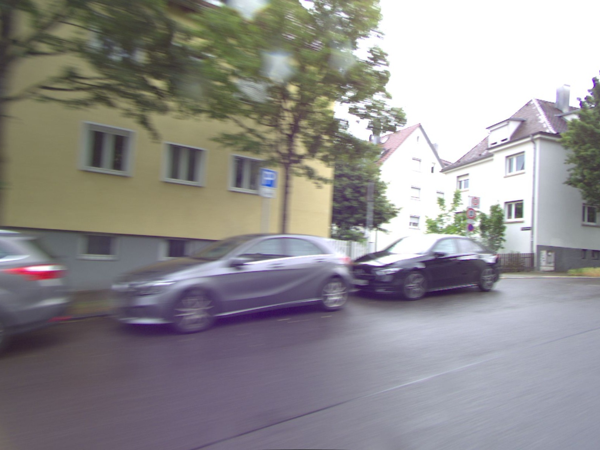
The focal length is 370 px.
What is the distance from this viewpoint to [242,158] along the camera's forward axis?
12.1 metres

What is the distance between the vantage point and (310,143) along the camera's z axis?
1037cm

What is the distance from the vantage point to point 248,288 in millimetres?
5900

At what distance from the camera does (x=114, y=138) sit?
41.1ft

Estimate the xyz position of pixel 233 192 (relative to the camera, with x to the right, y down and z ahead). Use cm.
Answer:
(-209, -99, 1173)

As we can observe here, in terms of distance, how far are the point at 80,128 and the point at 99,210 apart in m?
2.10

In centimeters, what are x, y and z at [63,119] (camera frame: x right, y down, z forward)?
(-602, -259, 952)

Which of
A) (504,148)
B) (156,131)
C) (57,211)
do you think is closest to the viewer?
(57,211)

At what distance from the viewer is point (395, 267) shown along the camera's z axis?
7.81 meters

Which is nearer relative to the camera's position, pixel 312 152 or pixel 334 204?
pixel 312 152

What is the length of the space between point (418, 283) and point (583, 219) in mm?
19884

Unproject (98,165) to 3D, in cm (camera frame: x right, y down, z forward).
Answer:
(-660, -186, 1224)

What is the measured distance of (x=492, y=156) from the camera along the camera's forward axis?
78.6 ft

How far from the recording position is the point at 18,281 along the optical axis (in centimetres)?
439

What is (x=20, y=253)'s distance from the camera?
452 cm

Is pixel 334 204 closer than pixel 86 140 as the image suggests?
No

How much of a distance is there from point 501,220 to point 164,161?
20.5m

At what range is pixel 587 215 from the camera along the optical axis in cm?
2232

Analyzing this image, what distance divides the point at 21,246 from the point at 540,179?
78.0ft

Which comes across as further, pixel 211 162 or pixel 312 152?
pixel 211 162

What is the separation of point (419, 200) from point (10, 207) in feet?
113

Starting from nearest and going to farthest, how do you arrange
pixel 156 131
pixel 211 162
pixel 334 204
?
pixel 156 131 → pixel 211 162 → pixel 334 204

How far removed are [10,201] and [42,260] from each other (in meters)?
5.84
